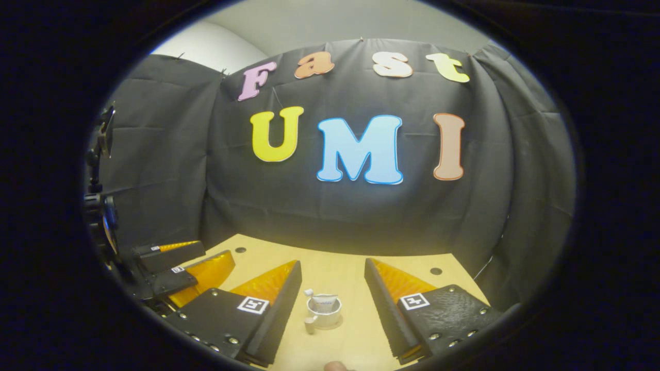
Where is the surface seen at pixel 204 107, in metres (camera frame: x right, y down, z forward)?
(-0.883, -0.658, 0.768)

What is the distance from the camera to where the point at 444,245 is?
1.923ft

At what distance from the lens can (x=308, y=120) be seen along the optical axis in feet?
2.309

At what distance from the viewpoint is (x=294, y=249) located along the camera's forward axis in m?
0.720

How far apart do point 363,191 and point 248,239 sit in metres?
0.643

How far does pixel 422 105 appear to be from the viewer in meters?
0.524

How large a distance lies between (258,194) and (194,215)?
56.7 cm

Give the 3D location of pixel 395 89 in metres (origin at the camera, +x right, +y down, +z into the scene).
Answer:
(0.279, -0.491, 0.551)

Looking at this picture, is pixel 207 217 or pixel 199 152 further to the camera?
pixel 207 217

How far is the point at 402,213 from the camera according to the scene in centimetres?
61.9

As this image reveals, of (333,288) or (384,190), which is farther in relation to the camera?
(384,190)

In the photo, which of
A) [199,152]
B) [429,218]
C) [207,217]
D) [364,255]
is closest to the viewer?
[429,218]

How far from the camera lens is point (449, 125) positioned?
495mm

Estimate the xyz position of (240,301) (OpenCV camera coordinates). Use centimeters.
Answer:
(-5.0, 7.1, 6.1)

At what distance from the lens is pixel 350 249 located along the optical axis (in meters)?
0.716

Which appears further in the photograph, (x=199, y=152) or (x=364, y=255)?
(x=199, y=152)

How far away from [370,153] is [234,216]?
88.2 centimetres

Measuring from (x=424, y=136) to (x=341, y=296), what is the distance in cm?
71.0

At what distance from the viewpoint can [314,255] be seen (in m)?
0.678

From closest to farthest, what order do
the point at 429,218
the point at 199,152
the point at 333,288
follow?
the point at 333,288 → the point at 429,218 → the point at 199,152

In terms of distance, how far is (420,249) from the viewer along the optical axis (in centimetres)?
62.1

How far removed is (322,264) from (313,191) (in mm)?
359

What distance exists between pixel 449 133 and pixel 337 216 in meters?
0.631
